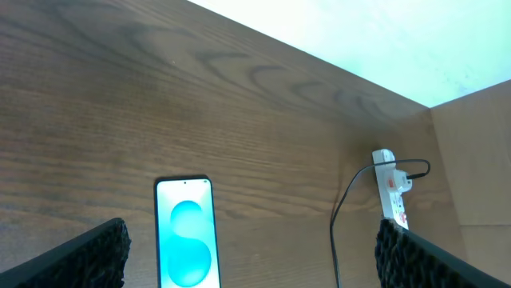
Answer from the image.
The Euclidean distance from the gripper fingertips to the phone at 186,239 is 0.254 m.
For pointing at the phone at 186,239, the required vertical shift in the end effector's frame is down.
